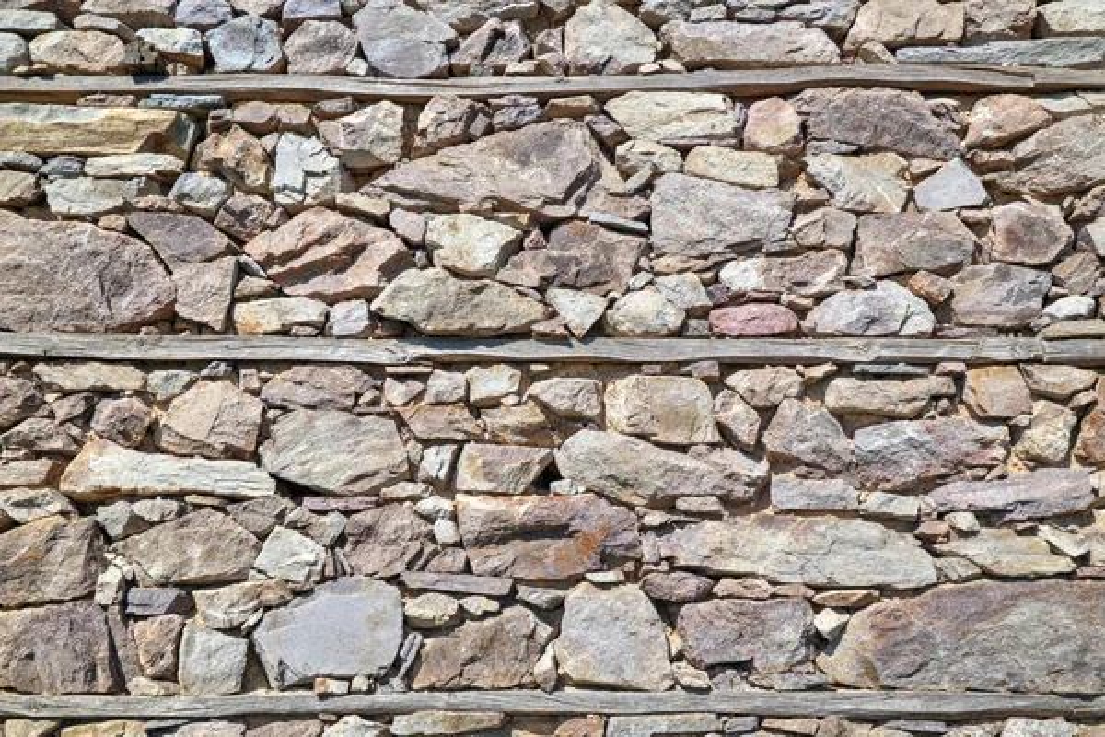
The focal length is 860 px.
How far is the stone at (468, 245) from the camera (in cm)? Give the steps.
Endpoints: (427, 223), (519, 249)
Real size ≈ 31.9 cm
Size in the image = √((519 - 427)² + (249 - 223)²) = 96 px
Distance from the camera = focal length · real size / size in the image = 860 · 31.9 / 96 = 285.8 cm
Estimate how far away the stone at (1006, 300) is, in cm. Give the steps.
Endpoints: (952, 288), (1047, 295)
Real size ≈ 31.8 cm
Size in the image = √((1047 - 952)² + (295 - 288)²) = 95 px
Distance from the camera = focal length · real size / size in the image = 860 · 31.8 / 95 = 287.9 cm
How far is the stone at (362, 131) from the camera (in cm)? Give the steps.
Endpoints: (318, 132), (406, 132)
Real size ≈ 30.2 cm
Size in the image = 406 - 318 = 88 px
Distance from the camera = focal length · real size / size in the image = 860 · 30.2 / 88 = 295.1 cm
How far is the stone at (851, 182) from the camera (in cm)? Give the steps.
Endpoints: (810, 179), (906, 178)
Real size ≈ 32.8 cm
Size in the image = √((906 - 810)² + (179 - 178)²) = 96 px
Distance from the camera = focal length · real size / size in the image = 860 · 32.8 / 96 = 293.8 cm
